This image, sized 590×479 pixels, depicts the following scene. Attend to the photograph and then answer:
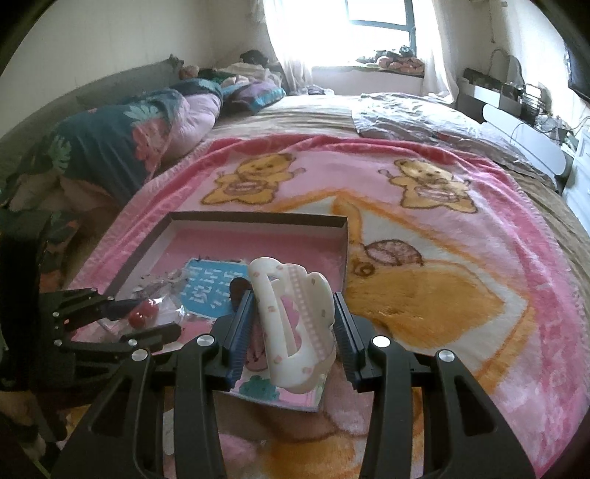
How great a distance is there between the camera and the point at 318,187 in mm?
409

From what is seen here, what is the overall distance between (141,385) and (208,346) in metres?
0.031

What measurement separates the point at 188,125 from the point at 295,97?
97.1cm

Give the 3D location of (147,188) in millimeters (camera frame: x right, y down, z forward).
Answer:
(-355, -130, 461)

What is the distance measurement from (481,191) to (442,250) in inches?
9.60

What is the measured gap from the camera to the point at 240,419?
154mm

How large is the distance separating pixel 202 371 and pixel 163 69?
7.175 feet

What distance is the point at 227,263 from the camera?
29.4cm

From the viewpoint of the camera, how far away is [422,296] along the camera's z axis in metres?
0.224

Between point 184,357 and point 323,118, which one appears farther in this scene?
point 323,118

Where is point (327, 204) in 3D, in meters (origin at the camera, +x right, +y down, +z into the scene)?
(0.057, -0.062, 0.369)

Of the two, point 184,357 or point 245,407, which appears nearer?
point 184,357

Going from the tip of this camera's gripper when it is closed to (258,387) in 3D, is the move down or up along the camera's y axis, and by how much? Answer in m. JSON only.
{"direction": "down", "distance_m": 0.098}

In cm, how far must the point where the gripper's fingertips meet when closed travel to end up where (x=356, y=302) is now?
13.1

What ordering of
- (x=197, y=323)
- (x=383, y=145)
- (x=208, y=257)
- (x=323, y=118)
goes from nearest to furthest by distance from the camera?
(x=197, y=323) < (x=208, y=257) < (x=383, y=145) < (x=323, y=118)

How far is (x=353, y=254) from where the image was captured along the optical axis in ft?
0.944

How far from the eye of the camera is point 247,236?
12.96 inches

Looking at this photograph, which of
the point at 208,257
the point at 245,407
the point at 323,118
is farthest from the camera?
the point at 323,118

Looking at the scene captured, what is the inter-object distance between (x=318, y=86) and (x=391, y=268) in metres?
2.486

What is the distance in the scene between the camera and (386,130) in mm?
570

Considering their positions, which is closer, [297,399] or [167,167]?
[297,399]

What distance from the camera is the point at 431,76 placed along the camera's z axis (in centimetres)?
163.4

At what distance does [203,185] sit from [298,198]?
0.240 m

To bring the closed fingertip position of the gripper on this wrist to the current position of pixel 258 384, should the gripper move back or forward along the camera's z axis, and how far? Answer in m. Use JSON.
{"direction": "forward", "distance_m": 0.049}

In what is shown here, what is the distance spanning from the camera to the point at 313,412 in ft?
0.511

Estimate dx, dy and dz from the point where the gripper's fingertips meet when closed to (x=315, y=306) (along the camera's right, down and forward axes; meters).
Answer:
(0.010, -0.003, -0.016)

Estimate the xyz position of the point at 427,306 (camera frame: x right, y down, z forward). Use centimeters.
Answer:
(15.1, 7.2, 21.3)
